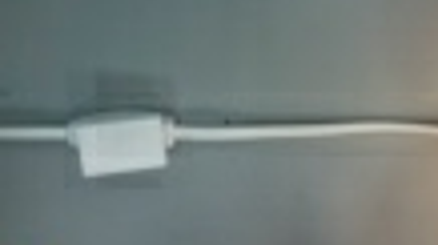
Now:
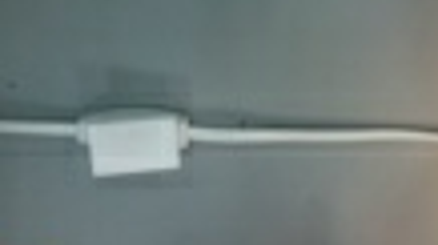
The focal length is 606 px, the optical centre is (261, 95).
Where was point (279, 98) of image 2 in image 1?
[261, 95]
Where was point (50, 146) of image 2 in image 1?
[43, 150]
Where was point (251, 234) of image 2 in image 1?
[241, 230]
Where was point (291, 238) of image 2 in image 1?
[280, 233]
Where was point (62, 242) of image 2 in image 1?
[59, 244]
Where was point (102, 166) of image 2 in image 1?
[92, 166]
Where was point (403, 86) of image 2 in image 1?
[381, 79]
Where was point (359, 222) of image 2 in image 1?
[346, 215]
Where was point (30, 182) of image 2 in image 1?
[25, 186]
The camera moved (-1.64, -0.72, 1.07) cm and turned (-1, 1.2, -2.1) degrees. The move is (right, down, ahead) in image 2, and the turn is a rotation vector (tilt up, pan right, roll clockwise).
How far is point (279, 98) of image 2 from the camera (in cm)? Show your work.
In image 1: (261, 95)
Lens distortion: small
Corrected for the turn = (261, 95) rotated by (1, -1.2, 2.1) degrees = (249, 84)
Shift in x = 249 − 279 = -30 px
Pixels from centre = 249 − 261 = -12 px
Depth = (focal length × move right − pixels from centre × move ahead) ÷ shift = (606 × (-1.64) − (-12) × 1.07) ÷ (-30) = (-993.84 − (-12.84)) ÷ (-30) = -981 ÷ (-30) = 32.7 cm
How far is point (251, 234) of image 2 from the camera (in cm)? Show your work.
In image 1: (241, 230)
Lens distortion: small
Corrected for the turn = (241, 230) rotated by (1, -1.2, 2.1) degrees = (224, 218)
Shift in x = 224 − 251 = -27 px
Pixels from centre = 224 − 261 = -37 px
Depth = (focal length × move right − pixels from centre × move ahead) ÷ shift = (606 × (-1.64) − (-37) × 1.07) ÷ (-27) = (-993.84 − (-39.59)) ÷ (-27) = -954.25 ÷ (-27) = 35.3 cm
